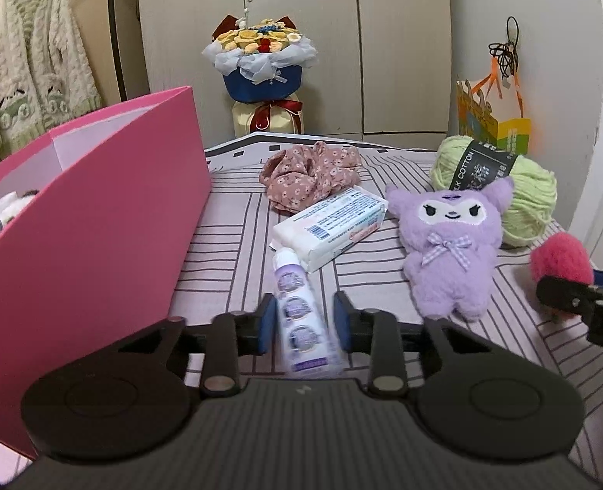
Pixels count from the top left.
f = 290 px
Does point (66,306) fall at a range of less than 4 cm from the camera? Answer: No.
